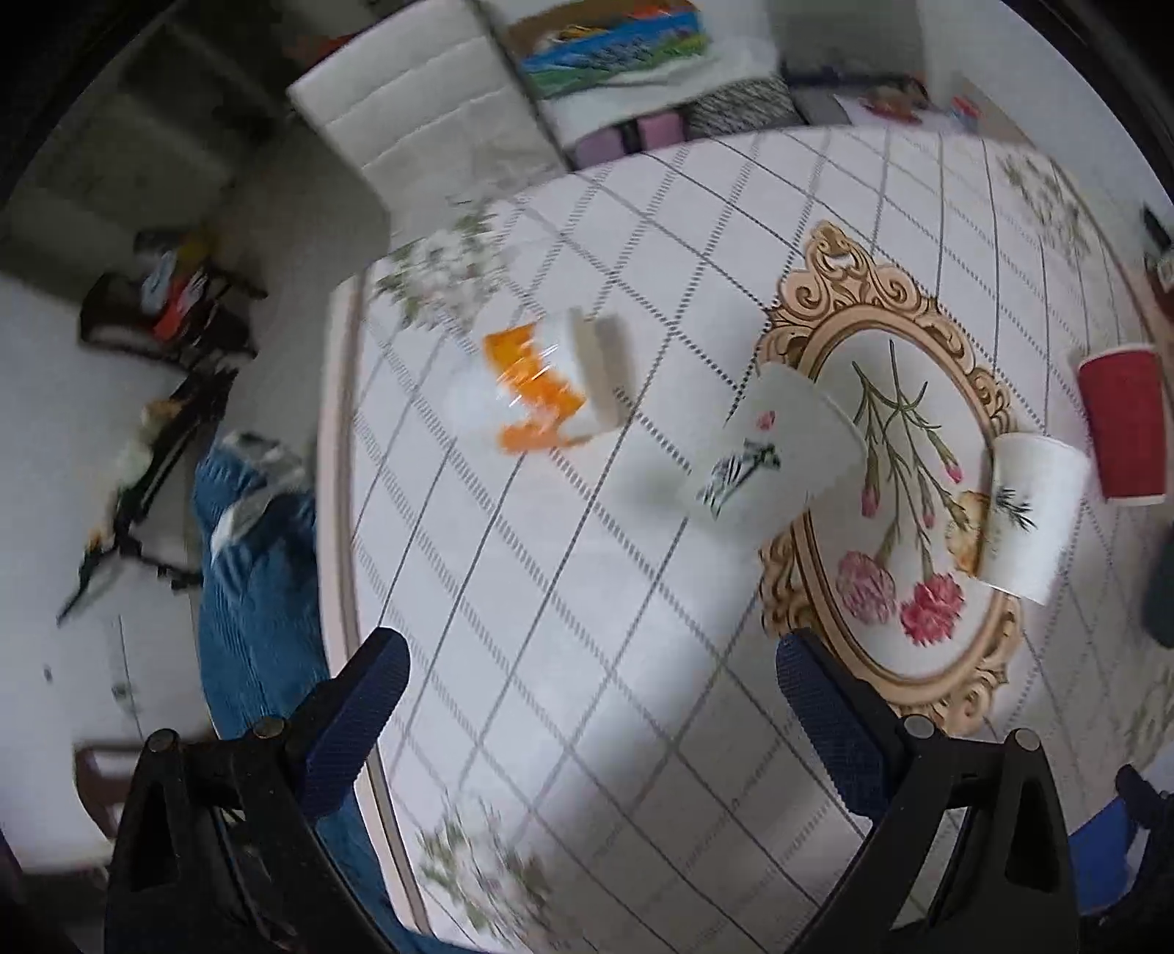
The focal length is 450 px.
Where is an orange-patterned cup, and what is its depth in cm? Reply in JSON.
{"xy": [540, 385], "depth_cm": 24.2}
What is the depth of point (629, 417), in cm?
29.6
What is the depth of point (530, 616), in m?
0.297
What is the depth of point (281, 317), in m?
1.614
